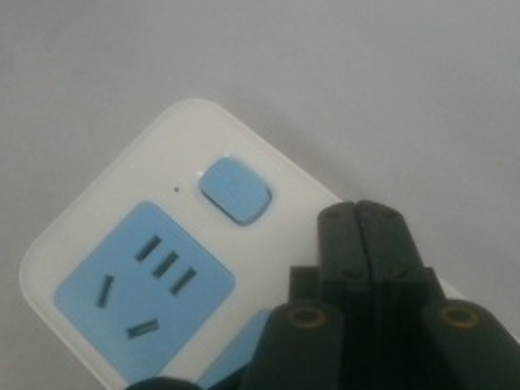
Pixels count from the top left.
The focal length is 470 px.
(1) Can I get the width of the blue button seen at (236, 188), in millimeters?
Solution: 12 mm
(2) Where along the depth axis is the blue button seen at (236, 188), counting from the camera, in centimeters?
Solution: 11.8 cm
